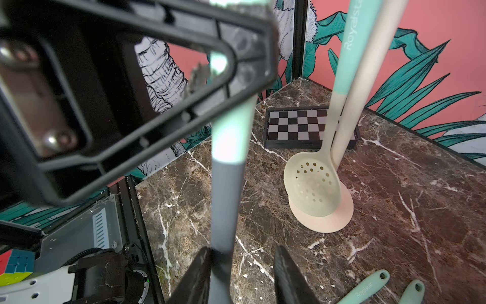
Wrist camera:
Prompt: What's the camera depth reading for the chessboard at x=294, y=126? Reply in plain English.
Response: The chessboard at x=294, y=126 lies at roughly 492 millimeters from the camera.

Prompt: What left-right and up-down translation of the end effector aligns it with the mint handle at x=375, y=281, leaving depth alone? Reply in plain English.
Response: Pointing the fingers straight at the mint handle at x=375, y=281 calls for a shift of 234 millimeters right and 226 millimeters down.

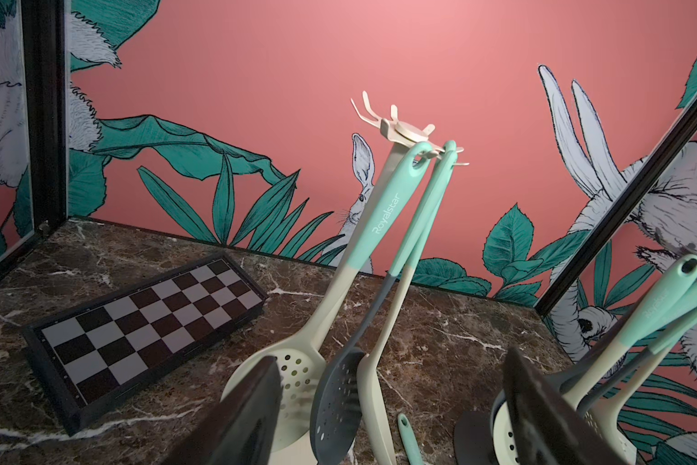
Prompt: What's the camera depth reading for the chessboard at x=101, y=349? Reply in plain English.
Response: The chessboard at x=101, y=349 lies at roughly 355 millimeters from the camera.

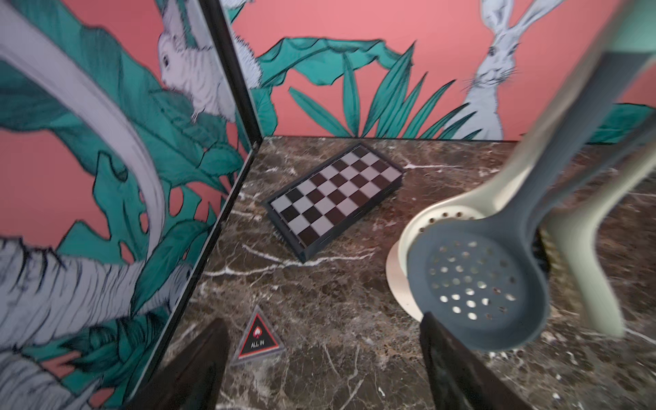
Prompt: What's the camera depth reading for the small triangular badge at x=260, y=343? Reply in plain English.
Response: The small triangular badge at x=260, y=343 lies at roughly 304 millimeters from the camera.

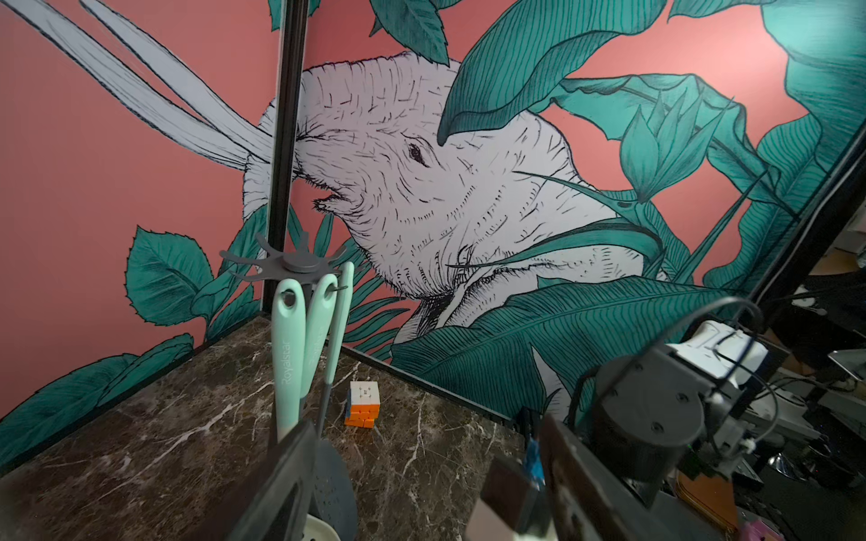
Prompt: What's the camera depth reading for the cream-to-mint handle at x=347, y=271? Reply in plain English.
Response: The cream-to-mint handle at x=347, y=271 lies at roughly 240 millimeters from the camera.

